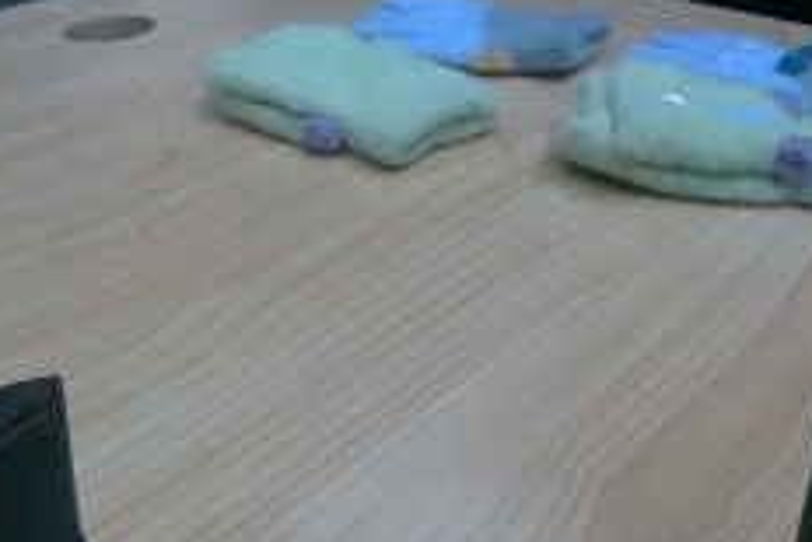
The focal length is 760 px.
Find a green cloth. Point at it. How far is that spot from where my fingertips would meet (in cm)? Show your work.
Where the fingertips would meet: pixel (432, 435), depth: about 11.4 cm
Green cloth: pixel (407, 106), depth: about 28.1 cm
Ahead = object depth - fingertip depth = 28.1 - 11.4 = 16.7 cm
Right of the fingertips: about 0.5 cm
Down from the fingertips: about -11.1 cm
Straight-line distance = sqrt(ahead^2 + right^2 + down^2) = sqrt(16.7^2 + 0.5^2 + (-11.1)^2) = 20.1 cm
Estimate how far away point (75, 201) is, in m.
0.269
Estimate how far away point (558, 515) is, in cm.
15.9
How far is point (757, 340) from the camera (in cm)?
20.1
